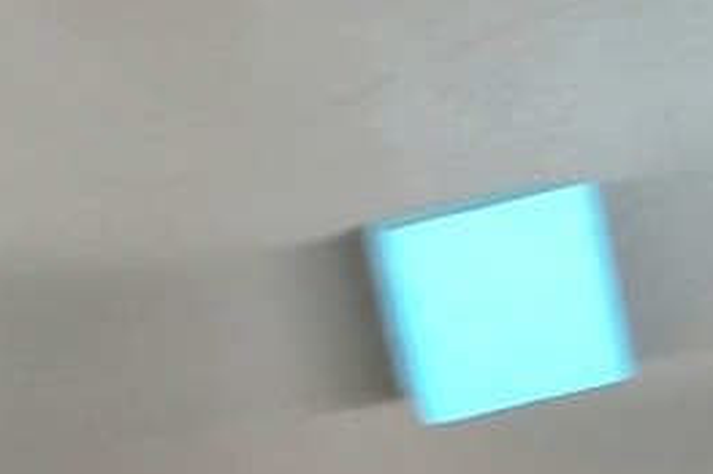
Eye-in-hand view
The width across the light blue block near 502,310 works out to 7 cm.
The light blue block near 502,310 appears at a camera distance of 30 cm.
